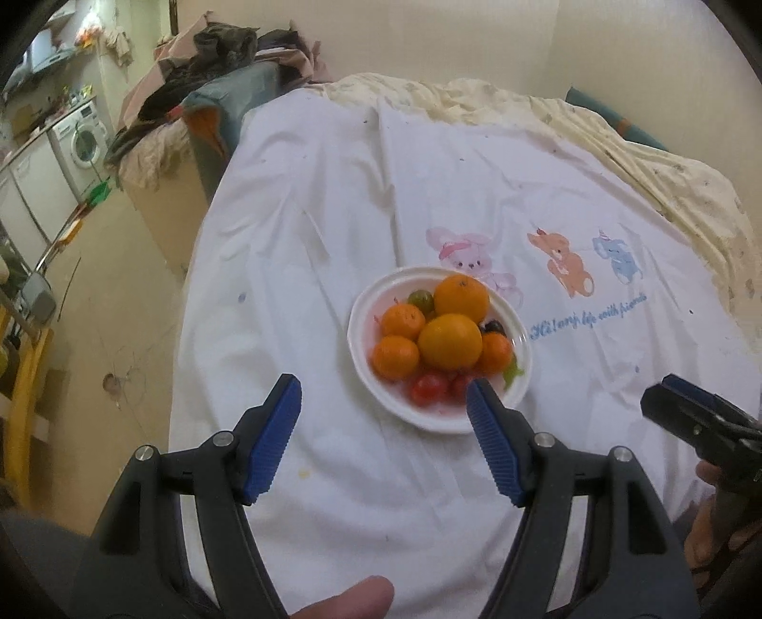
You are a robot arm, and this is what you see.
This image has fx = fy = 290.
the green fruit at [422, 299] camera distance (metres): 0.31
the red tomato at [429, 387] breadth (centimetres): 4
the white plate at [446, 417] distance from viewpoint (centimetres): 25
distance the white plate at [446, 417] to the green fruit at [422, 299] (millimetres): 128
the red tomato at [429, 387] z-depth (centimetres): 25
